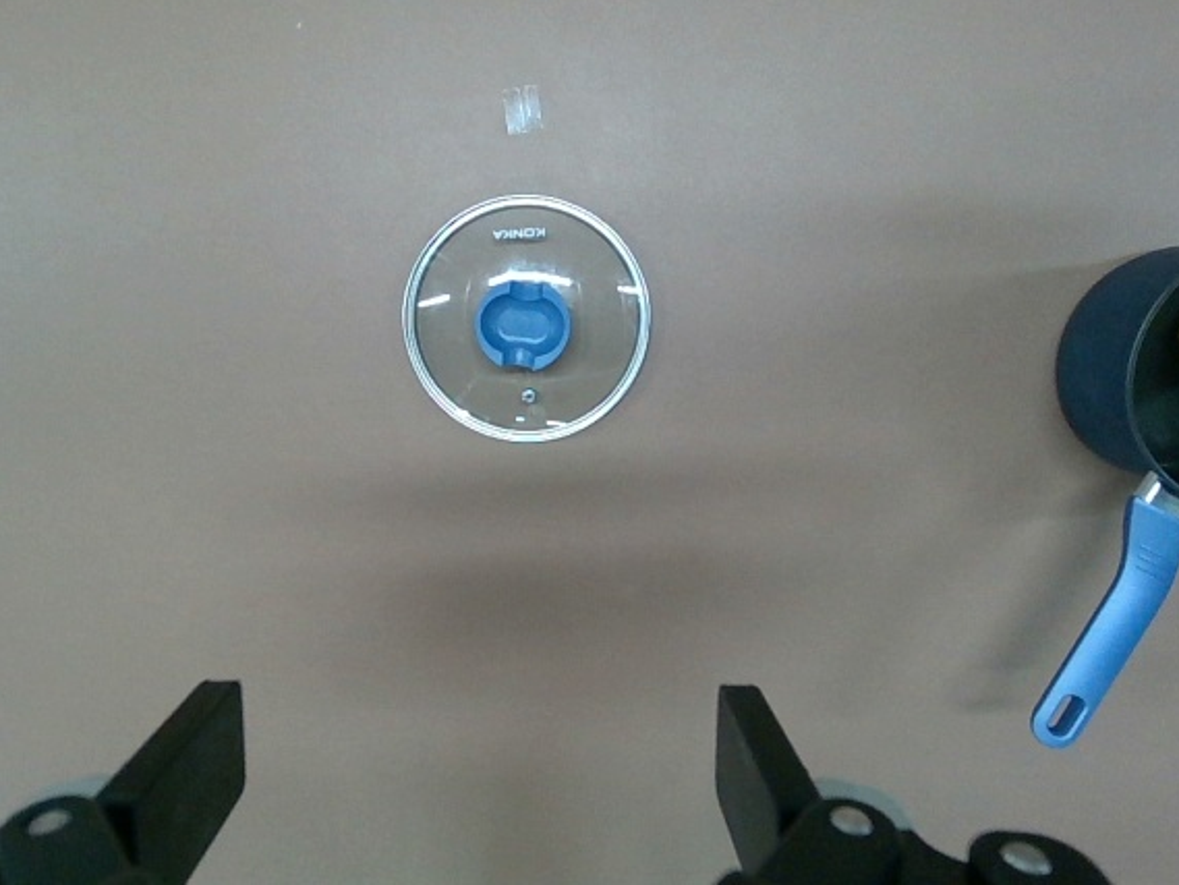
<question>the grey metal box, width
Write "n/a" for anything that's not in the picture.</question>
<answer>n/a</answer>
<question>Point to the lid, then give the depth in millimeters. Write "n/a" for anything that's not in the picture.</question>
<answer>column 529, row 326, 526 mm</answer>
